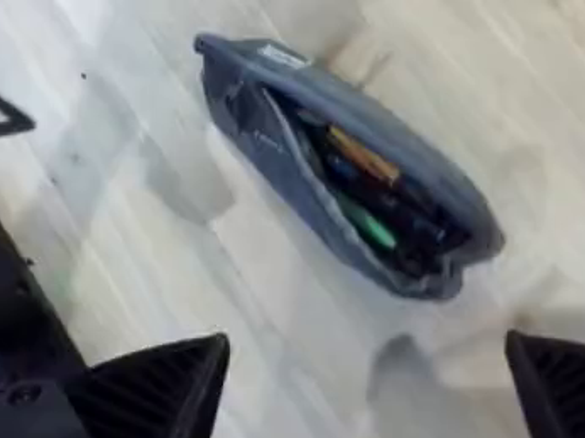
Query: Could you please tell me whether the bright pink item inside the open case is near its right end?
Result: It's green, not pink.
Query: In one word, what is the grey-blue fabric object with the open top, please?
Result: Pouch
Query: Quick question, how long is the bag at pixel x=352, y=169, in cm?
Result: Around 22.5 centimetres, longest side.
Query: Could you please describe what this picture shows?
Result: An open grey-blue pouch holding several items, including a green one and an orange-brown one, lies on a pale, wood-look surface with black gripper parts at the edges of the view.
Query: How wide should I open the fingers to get around the bag at pixel x=352, y=169, in cm?
Result: My estimate is 9.0 centimetres.
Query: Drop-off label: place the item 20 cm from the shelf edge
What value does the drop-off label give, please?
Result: 20 cm
